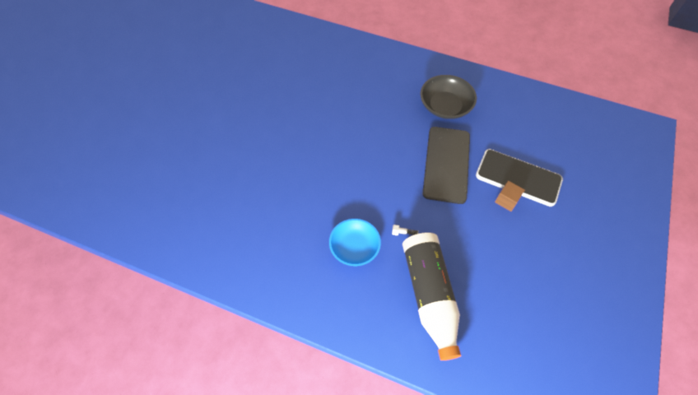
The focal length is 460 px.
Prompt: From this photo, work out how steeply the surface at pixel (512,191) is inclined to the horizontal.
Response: approx. 0 deg

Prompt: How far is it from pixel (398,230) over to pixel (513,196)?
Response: approx. 201 mm

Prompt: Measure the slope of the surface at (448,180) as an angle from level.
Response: approx. 0 deg

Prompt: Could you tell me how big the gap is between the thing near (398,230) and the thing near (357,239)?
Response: approx. 26 mm

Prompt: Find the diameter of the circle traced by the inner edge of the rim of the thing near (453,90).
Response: approx. 100 mm

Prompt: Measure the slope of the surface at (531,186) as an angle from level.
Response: approx. 0 deg

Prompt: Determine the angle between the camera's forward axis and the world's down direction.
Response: approx. 30 deg

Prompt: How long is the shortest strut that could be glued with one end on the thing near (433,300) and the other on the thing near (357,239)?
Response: approx. 35 mm

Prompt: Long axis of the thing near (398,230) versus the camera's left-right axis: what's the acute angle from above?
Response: approx. 9 deg

